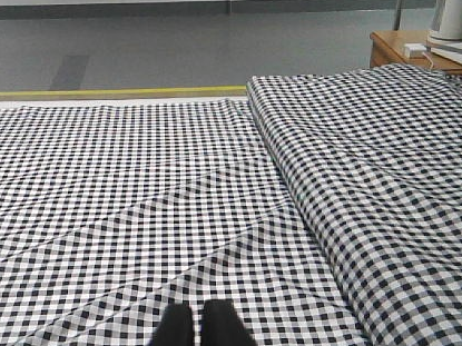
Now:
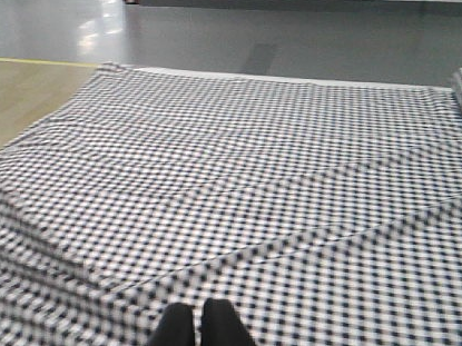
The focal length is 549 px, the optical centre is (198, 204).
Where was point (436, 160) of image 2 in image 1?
[235, 183]
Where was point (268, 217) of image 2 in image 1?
[50, 290]
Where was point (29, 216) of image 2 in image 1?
out of view
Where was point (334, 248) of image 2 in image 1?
[125, 318]
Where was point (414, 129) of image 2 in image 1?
[212, 148]
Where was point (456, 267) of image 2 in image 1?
[259, 315]
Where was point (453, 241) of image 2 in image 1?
[254, 282]
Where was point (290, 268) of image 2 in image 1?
out of view
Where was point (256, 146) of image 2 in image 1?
[41, 192]
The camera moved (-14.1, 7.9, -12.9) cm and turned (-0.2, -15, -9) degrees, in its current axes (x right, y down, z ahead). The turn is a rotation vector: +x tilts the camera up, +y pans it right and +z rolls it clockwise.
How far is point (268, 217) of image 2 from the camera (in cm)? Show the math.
In image 1: (50, 290)
Lens distortion: small
Corrected for the turn = (50, 290) rotated by (0.2, 15, 9) degrees = (186, 273)
Disparity in x = 186 − 268 = -82 px
Pixels from centre = 186 − 198 = -12 px
Depth = (focal length × move right − pixels from centre × move ahead) ÷ disparity = (549 × (-14.1) − (-12) × (-12.9)) ÷ (-82) = (-7740.9 − 154.8) ÷ (-82) = -7895.7 ÷ (-82) = 96.3 cm
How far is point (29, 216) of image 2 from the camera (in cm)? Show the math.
In image 1: out of view, so can't triangulate
Depth by eye ≈ 93.8 cm
